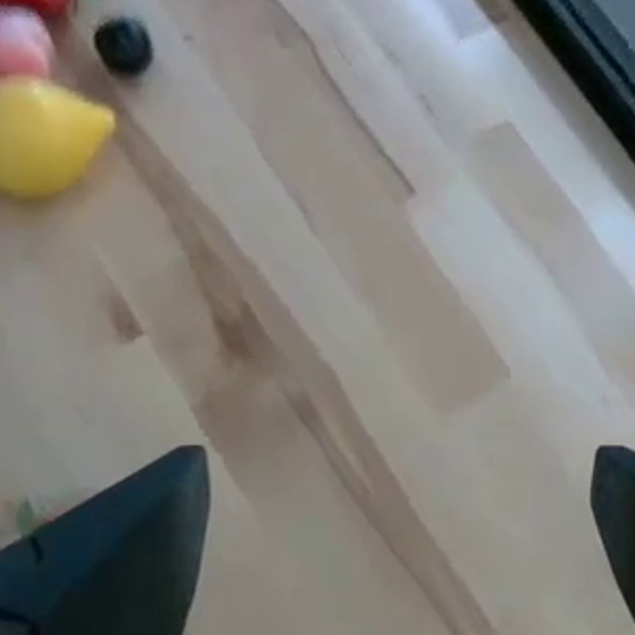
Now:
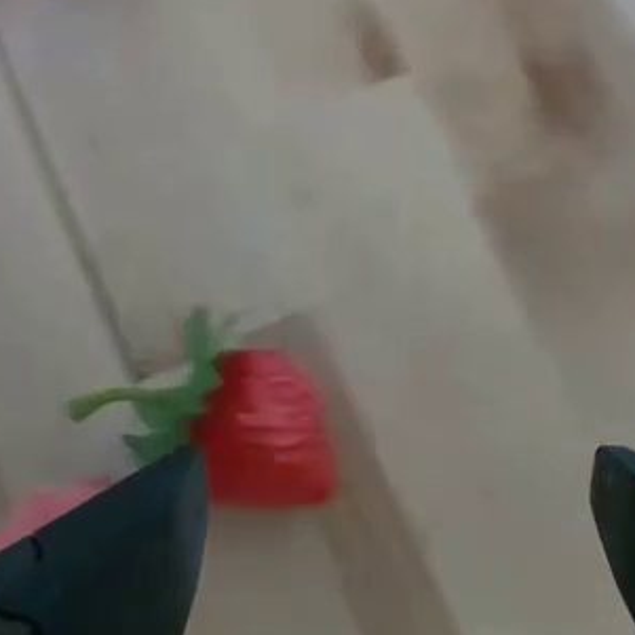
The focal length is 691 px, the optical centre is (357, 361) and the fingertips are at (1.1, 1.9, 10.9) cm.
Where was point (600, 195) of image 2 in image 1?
[265, 393]
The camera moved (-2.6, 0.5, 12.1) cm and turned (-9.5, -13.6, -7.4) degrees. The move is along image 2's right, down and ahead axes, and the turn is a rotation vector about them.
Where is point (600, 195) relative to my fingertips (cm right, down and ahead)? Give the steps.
Match in image 1: (265, 393)
Lens distortion: small
With the camera's turn undone = (265, 393) rotated by (9.5, 13.6, 7.4) degrees = (434, 276)
Disparity in x = 434 - 600 = -166 px
Pixels from centre = 434 - 357 = 77 px
Depth = (focal length * move right - pixels from centre * move ahead) / disparity = (691 * (-2.6) - 77 * 12.1) / (-166) = (-1796.6 - 931.7) / (-166) = -2728.3 / (-166) = 16.4 cm
Right of the camera = (x - centre x) * depth / focal length = (600 - 357) * 16.4 / 691 = 5.8 cm
Down from the camera = (y - centre y) * depth / focal length = (195 - 361) * 16.4 / 691 = -3.9 cm
From the fingertips = (right, down, depth) - fingertips = (5.8, -3.9, 16.4) - (1.1, 1.9, 10.9) = (4.7, -5.8, 5.5) cm
Is that point where the fingertips would close? no
